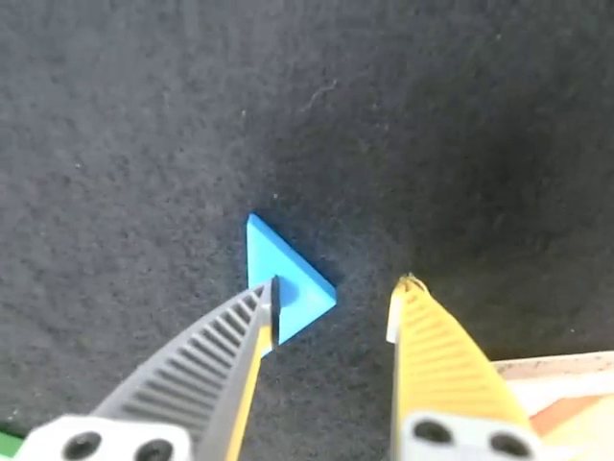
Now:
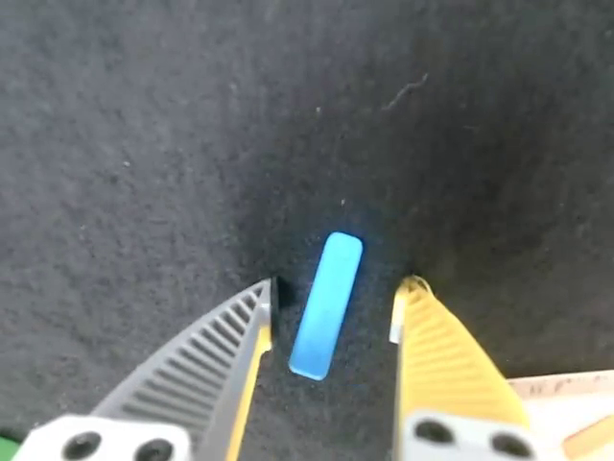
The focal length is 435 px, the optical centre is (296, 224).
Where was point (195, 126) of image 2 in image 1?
[137, 129]
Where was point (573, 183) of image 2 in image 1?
[487, 175]
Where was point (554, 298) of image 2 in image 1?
[486, 285]
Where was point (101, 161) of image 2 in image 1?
[56, 163]
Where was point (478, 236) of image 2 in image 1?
[406, 227]
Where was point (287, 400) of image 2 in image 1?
hidden
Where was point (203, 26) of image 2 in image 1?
[136, 40]
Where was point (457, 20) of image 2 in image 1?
[360, 29]
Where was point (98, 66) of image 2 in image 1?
[48, 78]
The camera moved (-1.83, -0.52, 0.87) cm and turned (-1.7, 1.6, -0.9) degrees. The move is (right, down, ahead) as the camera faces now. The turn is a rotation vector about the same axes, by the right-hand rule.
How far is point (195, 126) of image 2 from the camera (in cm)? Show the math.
In image 1: (137, 129)
Lens distortion: small
Corrected for the turn = (137, 129) rotated by (1.7, -1.6, 0.9) degrees = (124, 112)
Disparity in x = 124 - 195 = -71 px
Pixels from centre = 124 - 296 = -172 px
Depth = (focal length * move right - pixels from centre * move ahead) / disparity = (435 * (-1.83) - (-172) * 0.87) / (-71) = (-796.05 - (-149.64)) / (-71) = -646.41 / (-71) = 9.1 cm
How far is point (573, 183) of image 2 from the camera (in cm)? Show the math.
In image 1: (487, 175)
Lens distortion: small
Corrected for the turn = (487, 175) rotated by (1.7, -1.6, 0.9) degrees = (474, 165)
Disparity in x = 474 - 573 = -99 px
Pixels from centre = 474 - 296 = 178 px
Depth = (focal length * move right - pixels from centre * move ahead) / disparity = (435 * (-1.83) - 178 * 0.87) / (-99) = (-796.05 - 154.86) / (-99) = -950.91 / (-99) = 9.6 cm
